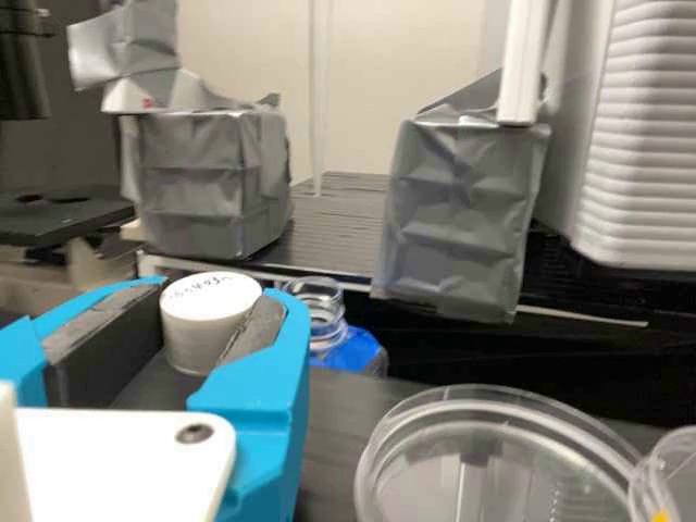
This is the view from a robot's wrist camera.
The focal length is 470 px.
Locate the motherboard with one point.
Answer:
I don't see the motherboard anywhere in the frame.
Which lies at a shorter distance from the camera: point (399,89) or point (9,41)?
Answer:
Point (9,41).
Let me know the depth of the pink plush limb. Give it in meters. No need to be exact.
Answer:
No pink plush limb in view, so I can't say.
Say whether point (33,280) is located less than 0.3 m from the camera that shot this.
Answer:
no
